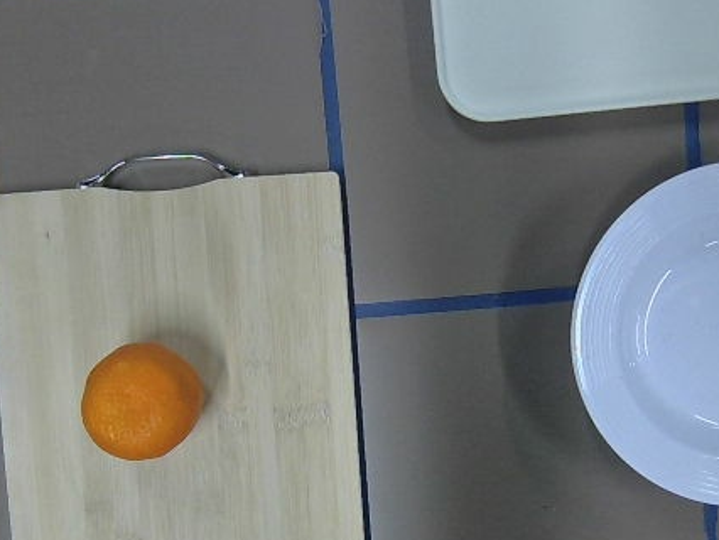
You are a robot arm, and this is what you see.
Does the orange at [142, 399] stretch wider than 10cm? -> nope
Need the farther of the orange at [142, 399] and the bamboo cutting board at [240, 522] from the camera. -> The bamboo cutting board sits farther back.
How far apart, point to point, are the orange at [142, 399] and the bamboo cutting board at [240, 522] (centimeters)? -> Around 12.6cm, point to point.
